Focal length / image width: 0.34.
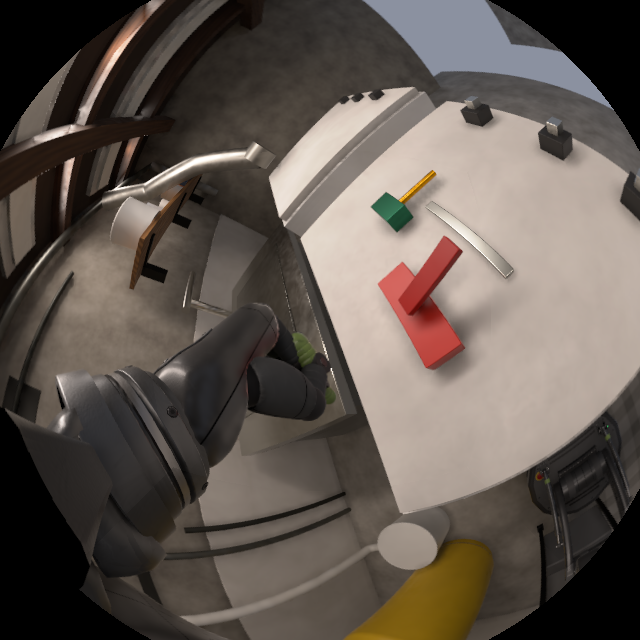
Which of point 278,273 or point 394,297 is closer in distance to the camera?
point 394,297

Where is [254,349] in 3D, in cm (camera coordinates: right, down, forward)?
(-3.2, 1.4, 10.3)

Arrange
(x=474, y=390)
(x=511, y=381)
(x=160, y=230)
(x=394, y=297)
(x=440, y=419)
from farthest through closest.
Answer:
(x=160, y=230) → (x=394, y=297) → (x=440, y=419) → (x=474, y=390) → (x=511, y=381)

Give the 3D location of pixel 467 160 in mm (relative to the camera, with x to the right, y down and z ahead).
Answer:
(374, -404, 356)

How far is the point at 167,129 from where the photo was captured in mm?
1440

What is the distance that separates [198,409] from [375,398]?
1.308ft

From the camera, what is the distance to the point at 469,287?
1.067 ft

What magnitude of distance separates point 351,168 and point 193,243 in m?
1.95

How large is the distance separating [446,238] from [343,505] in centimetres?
184.5

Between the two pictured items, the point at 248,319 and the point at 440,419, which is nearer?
the point at 248,319

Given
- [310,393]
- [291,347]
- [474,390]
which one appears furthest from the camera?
[474,390]

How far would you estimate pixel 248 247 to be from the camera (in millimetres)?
2699

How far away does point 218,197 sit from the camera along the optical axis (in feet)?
8.32

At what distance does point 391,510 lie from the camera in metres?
1.03

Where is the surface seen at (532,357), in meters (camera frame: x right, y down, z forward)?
(0.323, 0.057, 0.215)

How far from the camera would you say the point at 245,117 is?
1769 mm

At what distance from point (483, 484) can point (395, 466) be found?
17.0 cm

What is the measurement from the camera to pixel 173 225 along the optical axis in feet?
6.26

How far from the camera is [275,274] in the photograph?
1229 millimetres

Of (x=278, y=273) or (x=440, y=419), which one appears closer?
(x=440, y=419)

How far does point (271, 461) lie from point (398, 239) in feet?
4.68

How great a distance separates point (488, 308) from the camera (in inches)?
11.46

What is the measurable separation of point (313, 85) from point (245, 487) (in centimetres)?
400.4
